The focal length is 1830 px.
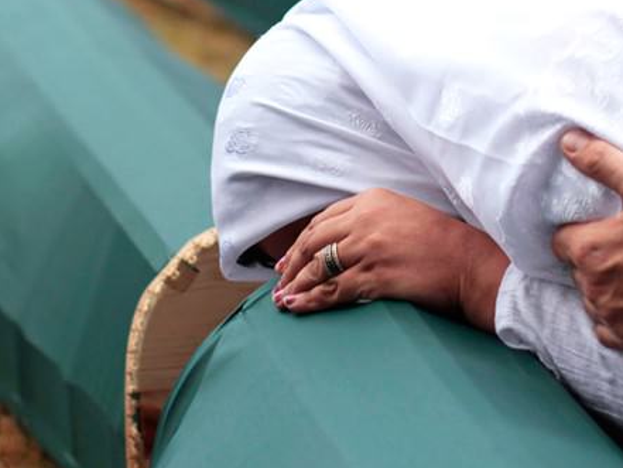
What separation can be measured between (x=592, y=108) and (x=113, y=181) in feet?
2.27

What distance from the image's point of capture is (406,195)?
1427 millimetres

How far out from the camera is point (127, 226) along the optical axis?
5.77 feet

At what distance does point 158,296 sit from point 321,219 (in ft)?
0.83

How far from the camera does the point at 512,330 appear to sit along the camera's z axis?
137 centimetres

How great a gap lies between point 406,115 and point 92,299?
1.76ft

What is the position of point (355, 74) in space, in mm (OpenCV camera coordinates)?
(33, -121, 1384)

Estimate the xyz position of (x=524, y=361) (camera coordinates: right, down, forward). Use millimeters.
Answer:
(159, 95, 1373)

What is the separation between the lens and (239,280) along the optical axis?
5.13ft

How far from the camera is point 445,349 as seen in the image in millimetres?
1331

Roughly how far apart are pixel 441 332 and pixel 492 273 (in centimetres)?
6

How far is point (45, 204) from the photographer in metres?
1.93

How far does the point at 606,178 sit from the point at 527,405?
0.59 ft

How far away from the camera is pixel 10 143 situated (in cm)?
207

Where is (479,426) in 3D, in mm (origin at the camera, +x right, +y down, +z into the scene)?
(113, 129, 1243)

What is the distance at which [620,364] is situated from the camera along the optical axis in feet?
4.26

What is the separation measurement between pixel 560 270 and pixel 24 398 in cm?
80

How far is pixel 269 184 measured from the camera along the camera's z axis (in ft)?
4.79
